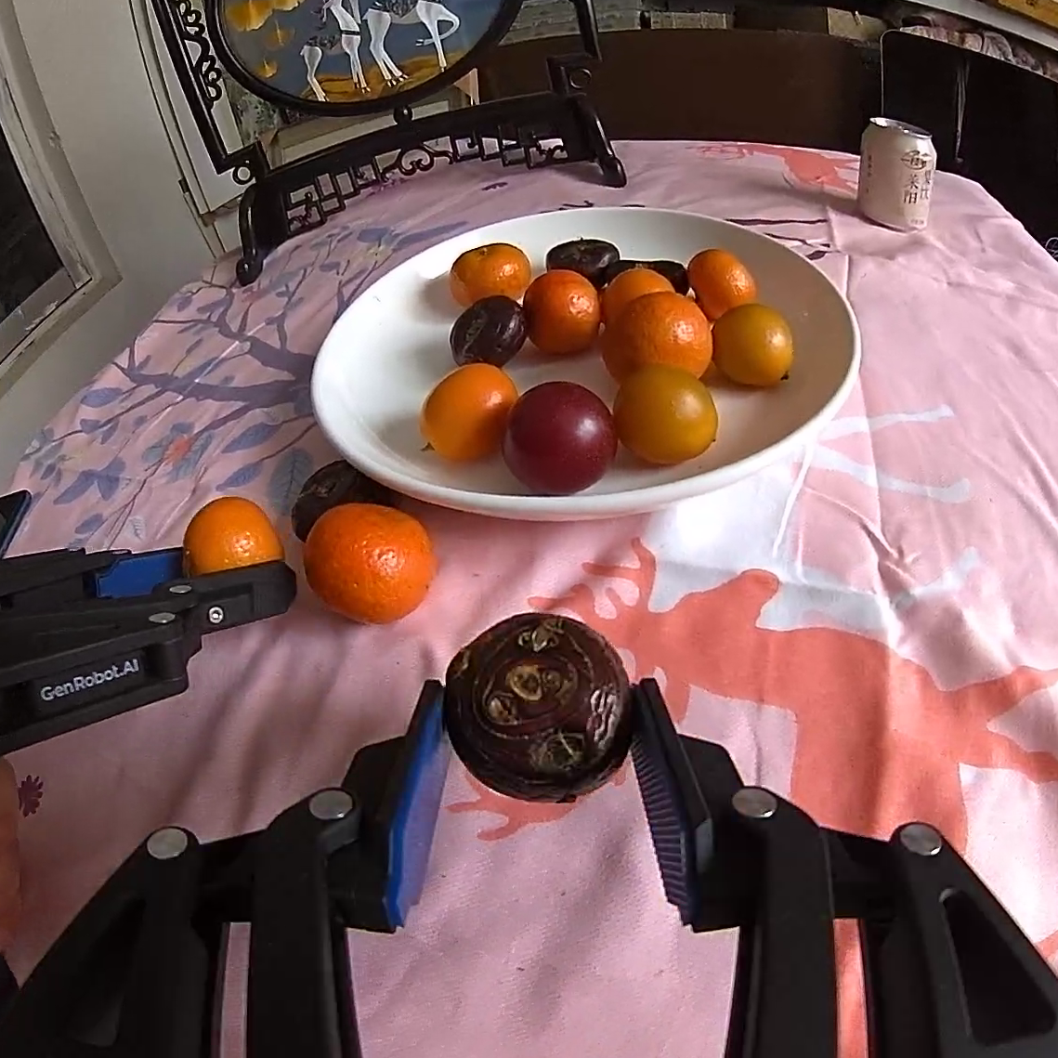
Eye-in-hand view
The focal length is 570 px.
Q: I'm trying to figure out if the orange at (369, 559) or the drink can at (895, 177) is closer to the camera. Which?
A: orange
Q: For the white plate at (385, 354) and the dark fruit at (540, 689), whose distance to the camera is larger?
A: white plate
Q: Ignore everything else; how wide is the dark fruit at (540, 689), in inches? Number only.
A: 1.4
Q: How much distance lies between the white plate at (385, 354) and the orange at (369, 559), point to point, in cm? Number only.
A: 15.4
